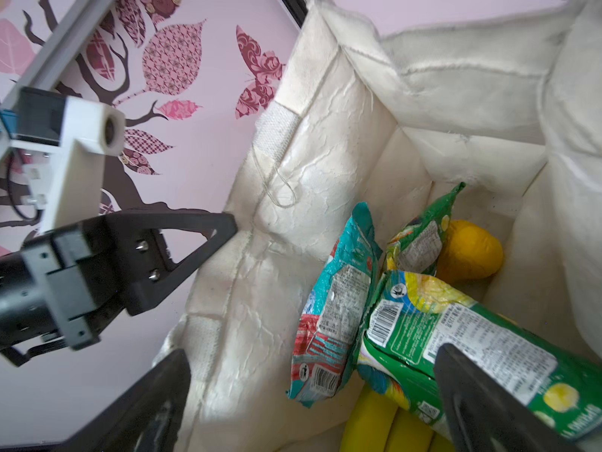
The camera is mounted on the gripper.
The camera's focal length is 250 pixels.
Q: Using the smaller green packet at pixel (x=423, y=235) as the origin, is the teal packet at pixel (x=336, y=305) up or down along the image's vertical axis?
A: down
Q: To end up at the green snack packet at pixel (x=449, y=325), does the yellow lemon at pixel (x=469, y=251) have to move farther from the camera or closer to it?
A: closer
Q: To land on the yellow lemon at pixel (x=469, y=251), should the green snack packet at pixel (x=449, y=325) move up or down on screen?
A: up
Q: For the teal packet at pixel (x=336, y=305), the stationary target, which direction must the yellow lemon at pixel (x=469, y=251) be moved horizontally in the image?
A: left
